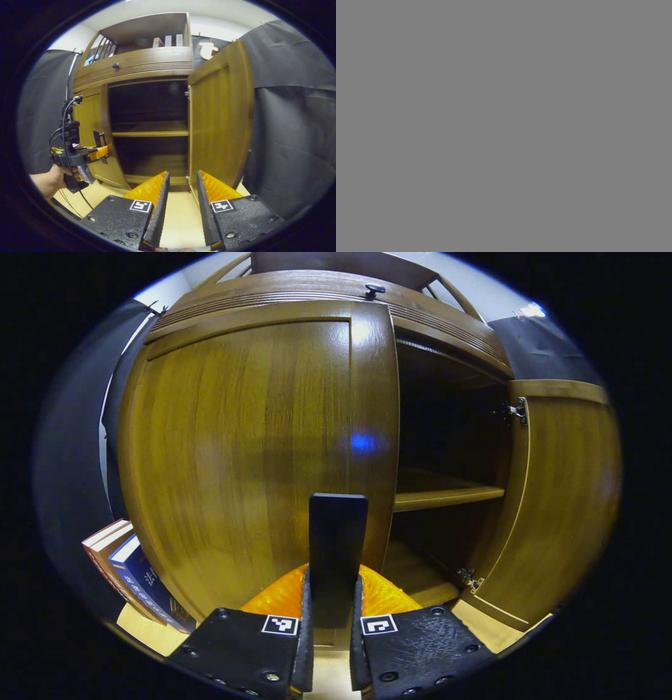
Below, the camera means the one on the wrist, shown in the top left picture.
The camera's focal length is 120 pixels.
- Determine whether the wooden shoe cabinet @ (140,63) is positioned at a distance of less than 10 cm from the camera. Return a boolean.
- False
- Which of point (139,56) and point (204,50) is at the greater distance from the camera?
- Point (204,50)
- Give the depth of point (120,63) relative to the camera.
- 33.5 cm
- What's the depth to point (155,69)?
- 32.9 cm
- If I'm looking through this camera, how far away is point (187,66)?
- 31.4 cm
